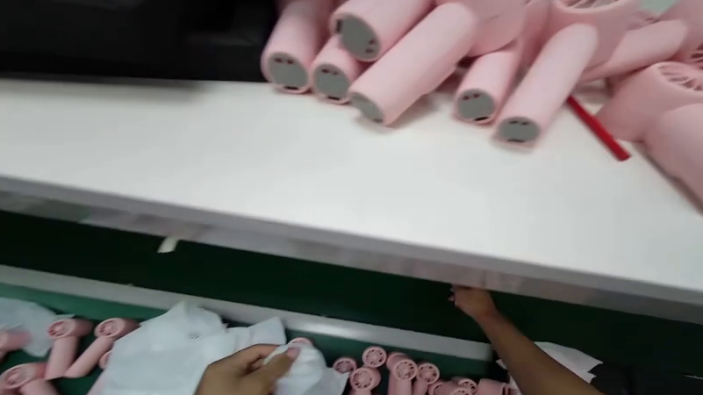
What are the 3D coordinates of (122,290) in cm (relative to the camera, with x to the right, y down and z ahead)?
(-46.3, 25.7, 60.0)

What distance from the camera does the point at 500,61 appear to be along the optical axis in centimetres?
16.6

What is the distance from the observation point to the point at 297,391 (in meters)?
0.251

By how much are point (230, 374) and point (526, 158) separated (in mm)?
347

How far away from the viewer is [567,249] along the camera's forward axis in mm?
123

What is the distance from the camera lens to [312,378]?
0.828ft

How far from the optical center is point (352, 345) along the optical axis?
0.496m

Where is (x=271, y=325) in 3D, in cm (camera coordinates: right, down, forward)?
(-14.5, 31.1, 48.5)

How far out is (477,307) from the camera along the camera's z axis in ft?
1.326

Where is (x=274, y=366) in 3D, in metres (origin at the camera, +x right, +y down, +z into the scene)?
(-0.081, 0.232, 0.265)

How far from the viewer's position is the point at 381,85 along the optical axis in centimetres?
14.6

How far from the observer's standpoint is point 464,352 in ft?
1.650

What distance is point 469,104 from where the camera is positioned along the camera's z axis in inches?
6.37
